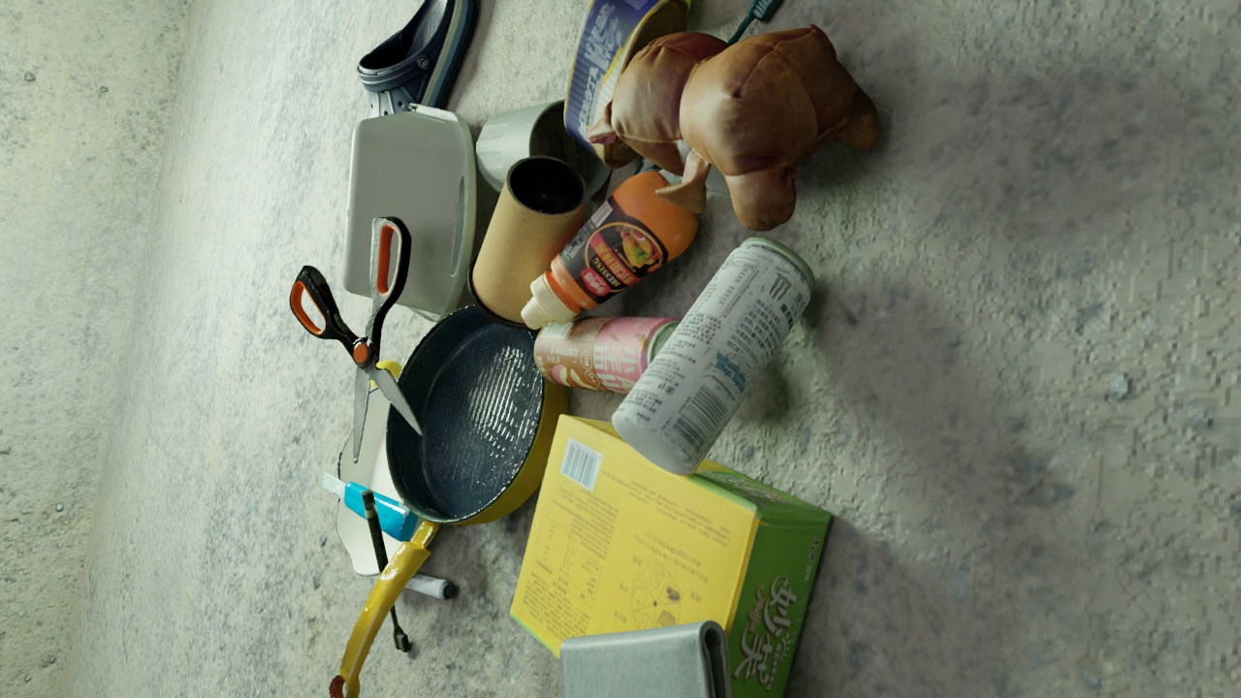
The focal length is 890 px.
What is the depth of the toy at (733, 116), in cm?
58.0
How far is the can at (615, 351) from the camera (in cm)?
66.4
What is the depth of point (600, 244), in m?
0.63
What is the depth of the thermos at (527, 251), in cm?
71.4
